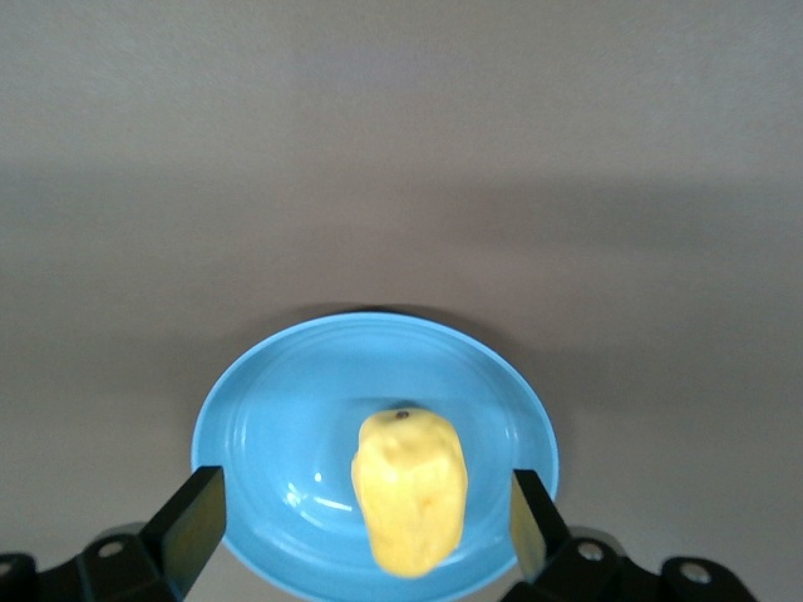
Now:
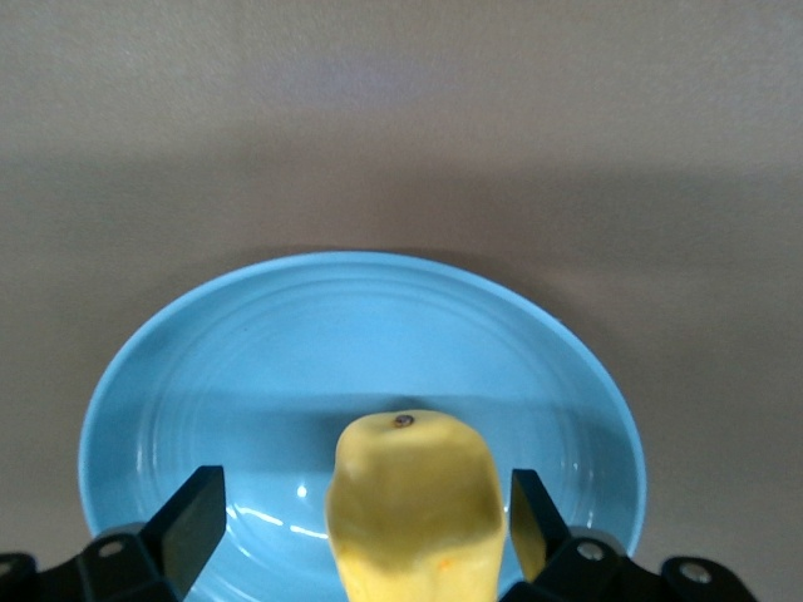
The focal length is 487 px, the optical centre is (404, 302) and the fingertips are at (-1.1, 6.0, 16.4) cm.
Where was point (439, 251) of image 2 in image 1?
[428, 308]
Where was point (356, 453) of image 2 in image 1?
[373, 436]
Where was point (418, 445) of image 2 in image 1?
[410, 429]
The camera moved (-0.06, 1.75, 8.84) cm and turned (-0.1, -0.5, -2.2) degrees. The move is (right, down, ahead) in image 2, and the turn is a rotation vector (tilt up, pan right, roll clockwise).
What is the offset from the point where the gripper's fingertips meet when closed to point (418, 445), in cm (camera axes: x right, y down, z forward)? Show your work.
In image 1: (410, 429)
Lens distortion: small
With the camera's turn undone = (410, 429) rotated by (0.1, 0.5, 2.2) degrees = (409, 428)
Parallax in y = 428 - 445 = -17 px
Pixels from centre = 428 - 302 = 126 px
Depth = (focal length · move down - pixels from centre · move ahead) / parallax = (487 · 1.75 - 126 · 8.84) / (-17) = (852.25 - 1113.84) / (-17) = -261.59 / (-17) = 15.4 cm
Right of the camera = (x - centre x) · depth / focal length = (418 - 404) · 15.4 / 487 = 0.4 cm
Down from the camera = (y - centre y) · depth / focal length = (445 - 302) · 15.4 / 487 = 4.5 cm
Offset = (right, down, depth) - fingertips = (0.4, 4.5, 15.4) - (-1.1, 6.0, 16.4) = (1.5, -1.5, -1.0) cm
Between the fingers? maybe
